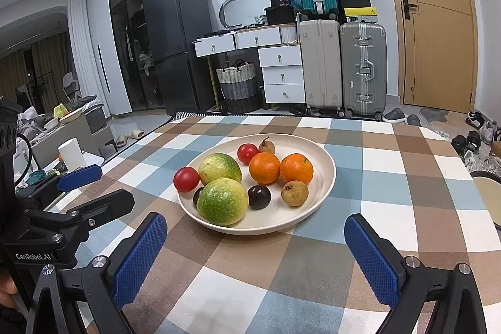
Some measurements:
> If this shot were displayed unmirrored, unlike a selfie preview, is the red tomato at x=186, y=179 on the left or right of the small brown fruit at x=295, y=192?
left
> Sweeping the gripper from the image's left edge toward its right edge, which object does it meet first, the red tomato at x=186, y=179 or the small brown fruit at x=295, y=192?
the red tomato
